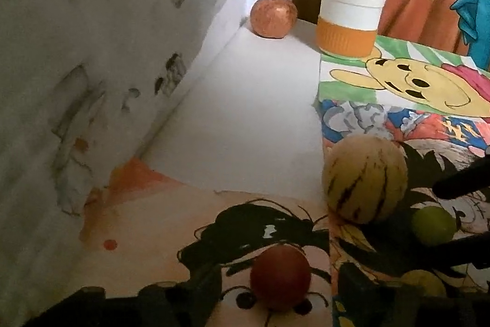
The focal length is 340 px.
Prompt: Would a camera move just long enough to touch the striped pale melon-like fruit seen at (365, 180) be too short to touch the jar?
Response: yes

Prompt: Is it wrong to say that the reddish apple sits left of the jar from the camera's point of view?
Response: no

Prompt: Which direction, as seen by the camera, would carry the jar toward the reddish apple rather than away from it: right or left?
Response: left

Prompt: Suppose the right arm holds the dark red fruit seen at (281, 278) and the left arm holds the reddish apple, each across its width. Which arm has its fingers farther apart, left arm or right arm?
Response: left arm

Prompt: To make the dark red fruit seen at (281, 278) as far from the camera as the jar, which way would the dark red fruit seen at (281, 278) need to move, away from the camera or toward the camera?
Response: away from the camera

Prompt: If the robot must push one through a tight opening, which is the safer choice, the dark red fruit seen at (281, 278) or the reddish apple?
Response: the dark red fruit

